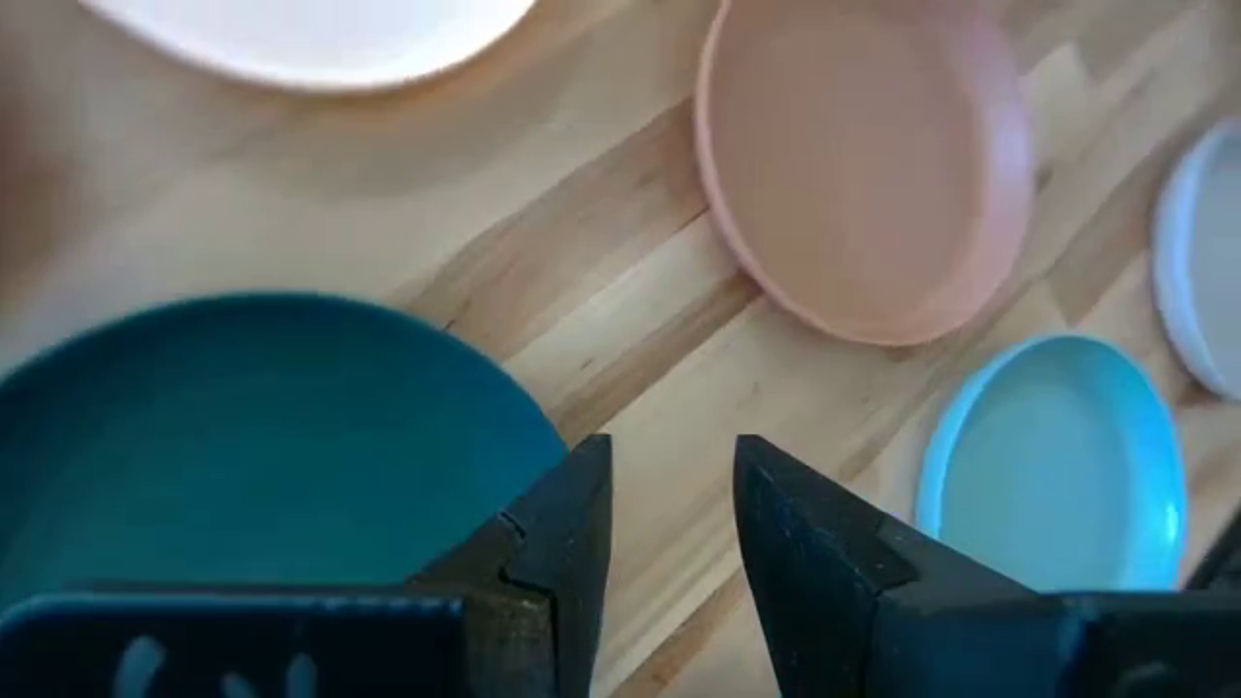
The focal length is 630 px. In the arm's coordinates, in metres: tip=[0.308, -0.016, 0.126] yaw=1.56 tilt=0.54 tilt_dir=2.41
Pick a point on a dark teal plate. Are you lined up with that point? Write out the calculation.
Dark teal plate: pixel (264, 437)
Spot straight below the gripper: (527, 423)
Gap right in the image ≈ -0.083 m
Gap up in the image ≈ -0.003 m
Image right, in the arm's axes = (cos(yaw), sin(yaw)) = (cos(1.56), sin(1.56)) = (0.011, 1.000)
Image up, in the arm's axes = (-sin(yaw), cos(yaw)) = (-1.000, 0.011)
Move = gap right × image right + gap up × image up = -0.083 × (0.011, 1.000) + (-0.003) × (-1.000, 0.011) = (0.002, -0.083) m
Target = tip + move = (0.308, -0.016) + (0.002, -0.083) = (0.310, -0.099) m
Distance to move = √(0.002² + (-0.083)²) = 0.083 m
Lined up (within 0.02 m)? 0.083 ≥ 0.02, so no
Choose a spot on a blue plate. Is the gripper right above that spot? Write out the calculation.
Blue plate: pixel (1053, 475)
Spot straight below the gripper: (527, 423)
Gap right in the image ≈ 0.297 m
Gap up in the image ≈ -0.038 m
Image right, in the arm's axes = (cos(yaw), sin(yaw)) = (cos(1.56), sin(1.56)) = (0.011, 1.000)
Image up, in the arm's axes = (-sin(yaw), cos(yaw)) = (-1.000, 0.011)
Move = gap right × image right + gap up × image up = 0.297 × (0.011, 1.000) + (-0.038) × (-1.000, 0.011) = (0.041, 0.297) m
Target = tip + move = (0.308, -0.016) + (0.041, 0.297) = (0.349, 0.281) m
Distance to move = √(0.041² + 0.297²) = 0.300 m
Lined up (within 0.02 m)? 0.300 ≥ 0.02, so no
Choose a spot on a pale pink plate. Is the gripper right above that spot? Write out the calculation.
Pale pink plate: pixel (867, 152)
Spot straight below the gripper: (527, 423)
Gap right in the image ≈ 0.166 m
Gap up in the image ≈ 0.124 m
Image right, in the arm's axes = (cos(yaw), sin(yaw)) = (cos(1.56), sin(1.56)) = (0.011, 1.000)
Image up, in the arm's axes = (-sin(yaw), cos(yaw)) = (-1.000, 0.011)
Move = gap right × image right + gap up × image up = 0.166 × (0.011, 1.000) + 0.124 × (-1.000, 0.011) = (-0.122, 0.167) m
Target = tip + move = (0.308, -0.016) + (-0.122, 0.167) = (0.186, 0.151) m
Distance to move = √((-0.122)² + 0.167²) = 0.207 m
Lined up (within 0.02 m)? 0.207 ≥ 0.02, so no
